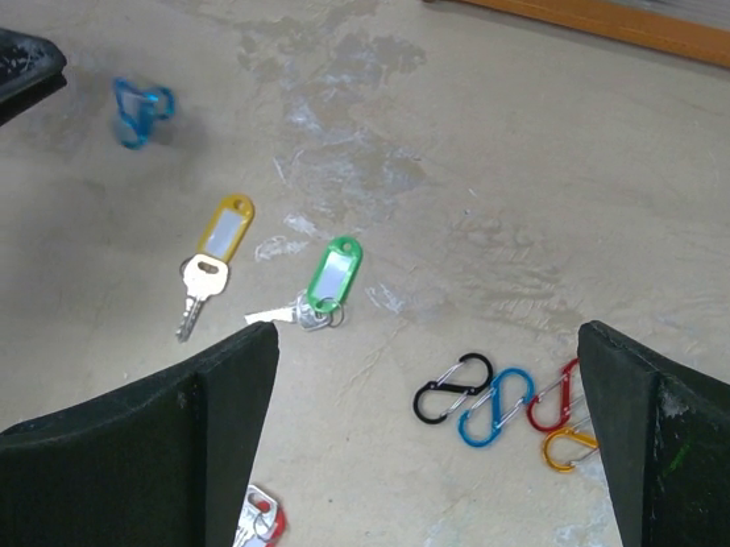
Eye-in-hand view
Give me the width of the yellow key at [220, 239], please.
=> I'd put it at 0.9 in.
Let me know the length of the yellow key at [220, 239].
=> Somewhere around 1.7 in.
The yellow key at [220, 239] — depth?
=> 12.6 in or so.
